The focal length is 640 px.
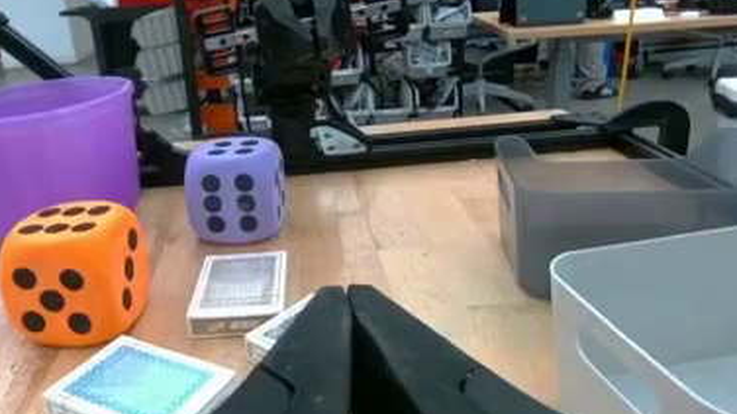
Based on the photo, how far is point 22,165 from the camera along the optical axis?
0.498 m

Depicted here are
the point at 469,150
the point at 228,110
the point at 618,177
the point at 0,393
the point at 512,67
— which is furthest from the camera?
the point at 512,67

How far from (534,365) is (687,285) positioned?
3.74 inches

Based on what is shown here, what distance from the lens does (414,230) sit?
580 millimetres

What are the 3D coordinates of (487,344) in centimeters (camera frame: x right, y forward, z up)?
(7.4, 42.0, -8.8)

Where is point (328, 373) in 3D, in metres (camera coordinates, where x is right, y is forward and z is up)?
(-0.005, 0.072, -0.019)

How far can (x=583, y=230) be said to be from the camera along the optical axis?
442mm

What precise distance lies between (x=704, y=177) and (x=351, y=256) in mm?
296

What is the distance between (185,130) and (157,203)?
231.6 centimetres

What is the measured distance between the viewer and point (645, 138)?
75.1cm

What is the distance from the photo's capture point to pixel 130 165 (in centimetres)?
58.9

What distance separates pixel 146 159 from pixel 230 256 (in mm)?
256

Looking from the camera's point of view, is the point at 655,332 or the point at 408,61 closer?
the point at 655,332

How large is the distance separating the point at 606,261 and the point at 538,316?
0.342 ft

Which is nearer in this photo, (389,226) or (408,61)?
(389,226)

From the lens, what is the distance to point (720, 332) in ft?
1.288

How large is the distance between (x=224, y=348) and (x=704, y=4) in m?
2.645

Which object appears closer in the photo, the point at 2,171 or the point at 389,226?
the point at 2,171

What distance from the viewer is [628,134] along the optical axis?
2.514 ft

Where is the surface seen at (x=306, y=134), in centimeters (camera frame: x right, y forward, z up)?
(-7.2, 72.1, 8.3)

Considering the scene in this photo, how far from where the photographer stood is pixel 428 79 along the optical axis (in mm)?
2467

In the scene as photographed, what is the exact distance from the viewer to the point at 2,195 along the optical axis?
1.680ft

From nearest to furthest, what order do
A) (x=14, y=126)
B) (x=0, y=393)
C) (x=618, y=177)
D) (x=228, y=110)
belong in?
(x=0, y=393) → (x=14, y=126) → (x=618, y=177) → (x=228, y=110)
